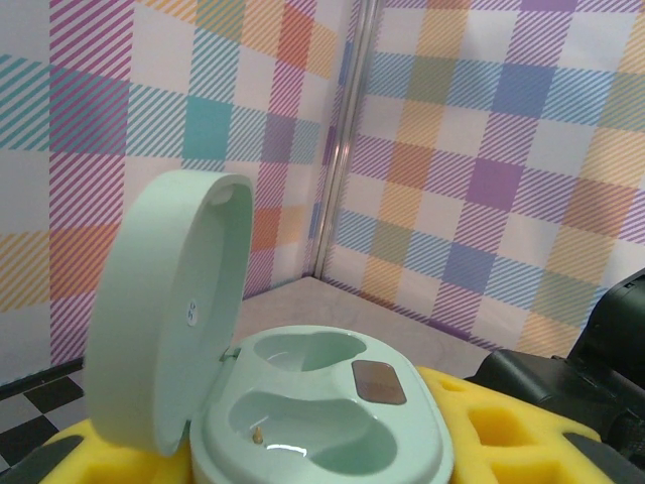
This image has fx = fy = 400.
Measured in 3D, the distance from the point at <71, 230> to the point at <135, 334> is 49.6 centimetres.
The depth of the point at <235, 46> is 58.9 centimetres.
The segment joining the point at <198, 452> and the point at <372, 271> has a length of 89.1 centimetres.
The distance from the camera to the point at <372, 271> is 93.4 centimetres.
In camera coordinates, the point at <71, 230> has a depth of 46.4 centimetres.
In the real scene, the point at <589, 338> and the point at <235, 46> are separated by 57.6 centimetres, point to point.
